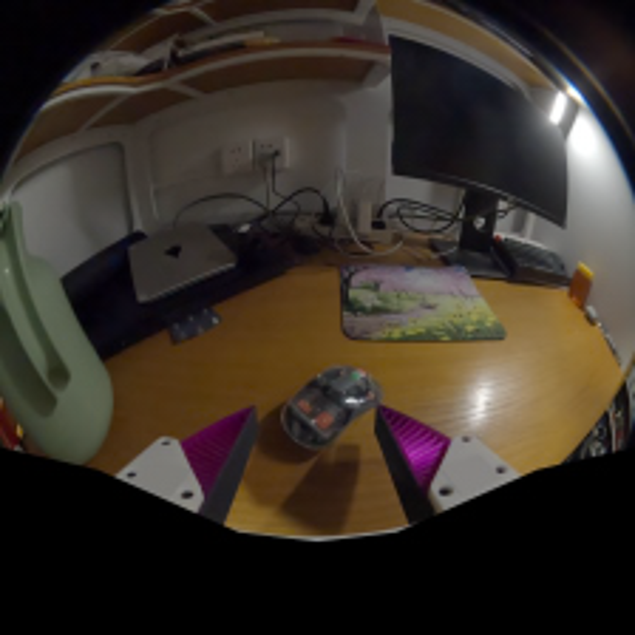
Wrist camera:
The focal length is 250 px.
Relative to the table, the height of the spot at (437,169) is 20.4 cm.
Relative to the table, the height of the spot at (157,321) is 2.2 cm.
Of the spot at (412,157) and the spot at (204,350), the spot at (204,350) is lower.
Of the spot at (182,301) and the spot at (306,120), the spot at (306,120) is higher.
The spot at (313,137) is 25.4 cm above the table.
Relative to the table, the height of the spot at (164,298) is 3.6 cm.
